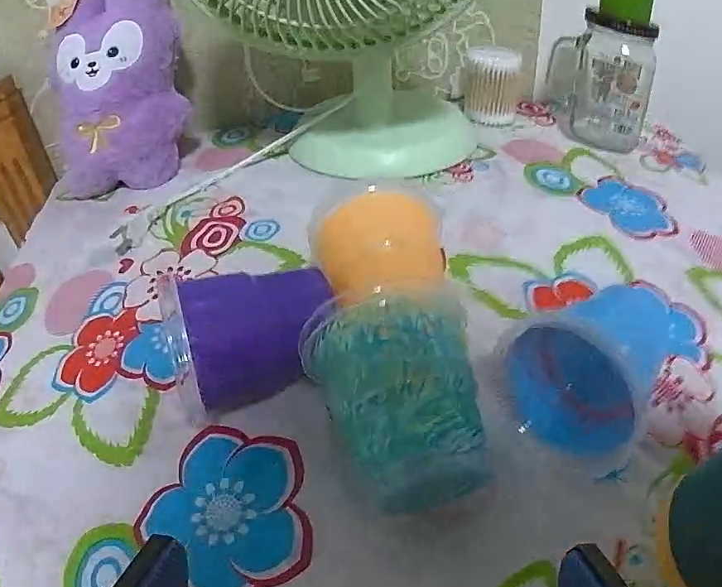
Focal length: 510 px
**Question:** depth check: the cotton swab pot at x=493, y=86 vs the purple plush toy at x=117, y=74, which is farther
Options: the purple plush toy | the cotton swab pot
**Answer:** the cotton swab pot

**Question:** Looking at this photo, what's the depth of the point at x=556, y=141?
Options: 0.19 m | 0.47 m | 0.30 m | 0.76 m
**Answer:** 0.47 m

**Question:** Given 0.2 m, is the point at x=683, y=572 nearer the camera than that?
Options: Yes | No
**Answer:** Yes

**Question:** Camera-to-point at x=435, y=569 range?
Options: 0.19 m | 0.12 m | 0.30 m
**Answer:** 0.19 m

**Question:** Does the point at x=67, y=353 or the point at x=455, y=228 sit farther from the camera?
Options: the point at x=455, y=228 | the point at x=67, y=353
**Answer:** the point at x=455, y=228

